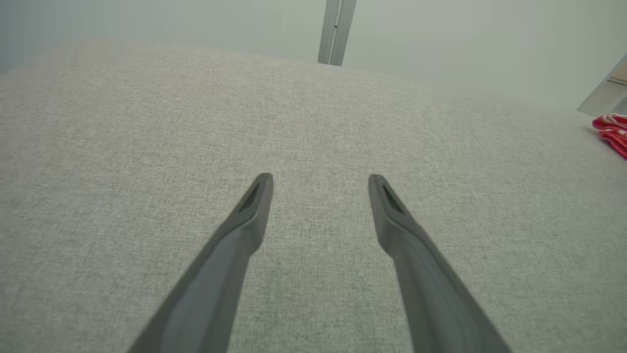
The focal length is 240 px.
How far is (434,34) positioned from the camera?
0.675m

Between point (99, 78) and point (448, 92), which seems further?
point (448, 92)

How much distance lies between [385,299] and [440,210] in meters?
0.088

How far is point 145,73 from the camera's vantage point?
0.916 feet

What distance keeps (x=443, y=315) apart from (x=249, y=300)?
0.109 meters

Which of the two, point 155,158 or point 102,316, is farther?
point 155,158

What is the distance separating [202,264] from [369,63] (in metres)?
0.777

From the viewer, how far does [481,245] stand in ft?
0.573

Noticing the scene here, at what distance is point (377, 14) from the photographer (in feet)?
2.084

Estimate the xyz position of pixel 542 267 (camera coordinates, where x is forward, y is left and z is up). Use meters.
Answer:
(0.170, -0.172, -0.074)

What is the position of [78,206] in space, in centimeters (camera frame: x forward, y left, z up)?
(15.1, 15.5, -2.5)

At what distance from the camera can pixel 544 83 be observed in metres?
0.789

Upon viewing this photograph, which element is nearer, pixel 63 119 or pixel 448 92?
pixel 63 119

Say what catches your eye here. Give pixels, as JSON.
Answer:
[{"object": "garment", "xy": [612, 129]}]

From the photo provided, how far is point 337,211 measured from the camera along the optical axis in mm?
177

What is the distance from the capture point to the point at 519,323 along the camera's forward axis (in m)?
0.143

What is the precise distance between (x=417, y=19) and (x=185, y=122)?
2.282 ft

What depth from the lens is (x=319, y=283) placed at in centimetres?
14.3
